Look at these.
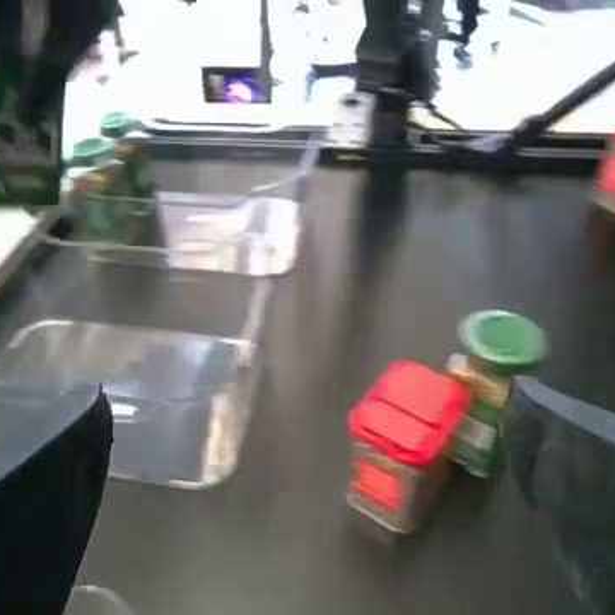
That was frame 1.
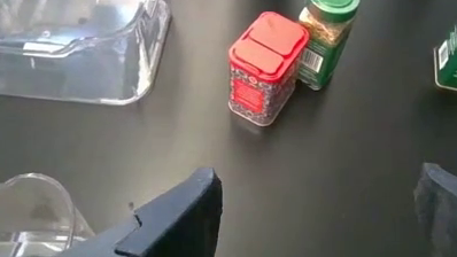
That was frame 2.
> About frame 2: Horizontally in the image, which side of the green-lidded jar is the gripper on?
left
